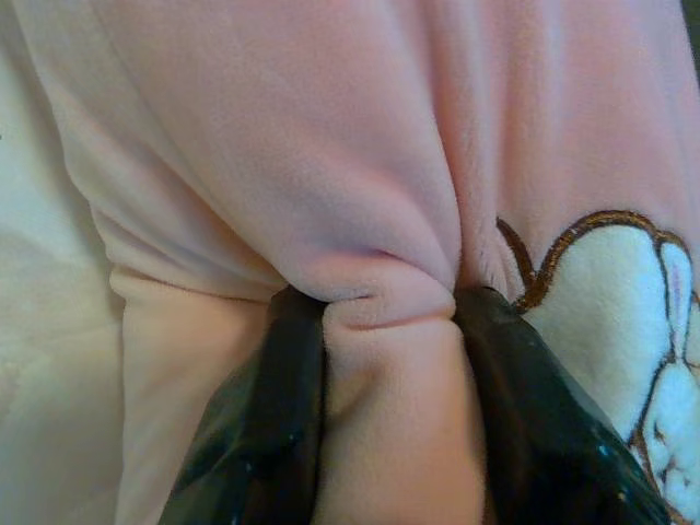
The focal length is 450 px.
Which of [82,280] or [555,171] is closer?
[555,171]

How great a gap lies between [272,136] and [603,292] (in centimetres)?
6.8

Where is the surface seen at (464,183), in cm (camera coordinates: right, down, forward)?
(2.0, -1.5, 8.1)

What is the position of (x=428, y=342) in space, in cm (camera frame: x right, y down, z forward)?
(1.2, 1.3, 7.3)

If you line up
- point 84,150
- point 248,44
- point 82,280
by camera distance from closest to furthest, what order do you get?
point 248,44, point 84,150, point 82,280

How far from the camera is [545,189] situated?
87mm

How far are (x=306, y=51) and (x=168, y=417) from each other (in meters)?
0.081

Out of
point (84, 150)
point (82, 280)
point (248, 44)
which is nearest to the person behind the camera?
point (248, 44)

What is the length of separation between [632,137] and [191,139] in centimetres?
8.5

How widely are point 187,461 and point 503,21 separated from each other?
85 mm

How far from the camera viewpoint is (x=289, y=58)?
0.205 ft

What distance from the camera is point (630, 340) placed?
86mm

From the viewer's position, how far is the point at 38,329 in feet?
0.411

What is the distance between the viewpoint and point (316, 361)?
70mm

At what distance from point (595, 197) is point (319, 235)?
57 mm

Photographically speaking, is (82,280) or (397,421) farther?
(82,280)

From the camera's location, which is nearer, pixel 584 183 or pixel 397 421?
pixel 397 421

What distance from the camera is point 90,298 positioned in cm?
12.8

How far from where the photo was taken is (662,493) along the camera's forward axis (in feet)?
0.296

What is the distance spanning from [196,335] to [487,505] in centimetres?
6.9

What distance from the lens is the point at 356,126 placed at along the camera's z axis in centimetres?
6.7

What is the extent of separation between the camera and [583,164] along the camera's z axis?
0.088 meters

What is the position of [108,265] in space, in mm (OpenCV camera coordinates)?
(-70, 0, 128)
